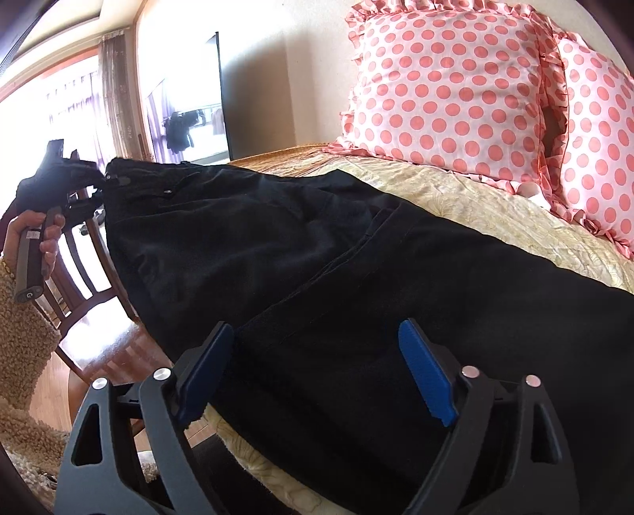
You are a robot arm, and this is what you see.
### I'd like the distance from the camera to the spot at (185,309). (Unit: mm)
140 mm

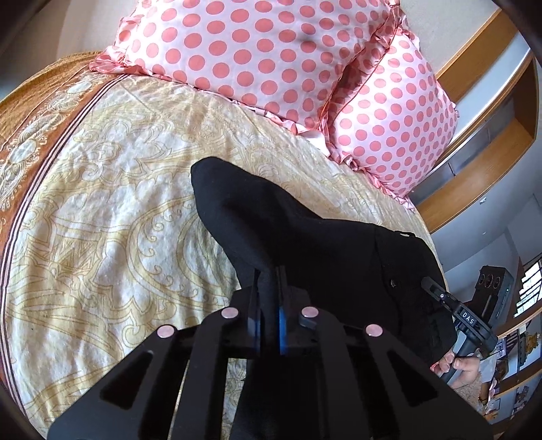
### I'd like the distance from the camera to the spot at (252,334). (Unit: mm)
71 mm

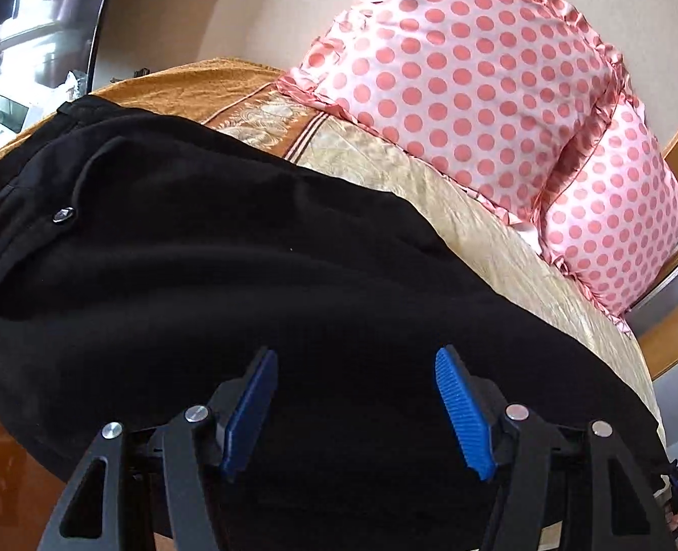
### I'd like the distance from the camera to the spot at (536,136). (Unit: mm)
396 mm

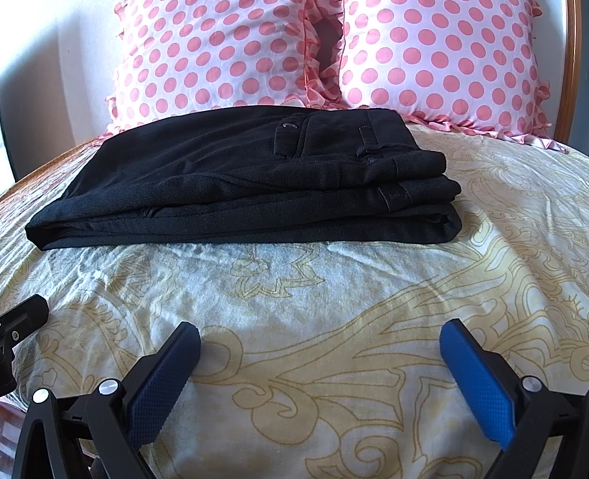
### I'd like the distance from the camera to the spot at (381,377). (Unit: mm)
96 mm

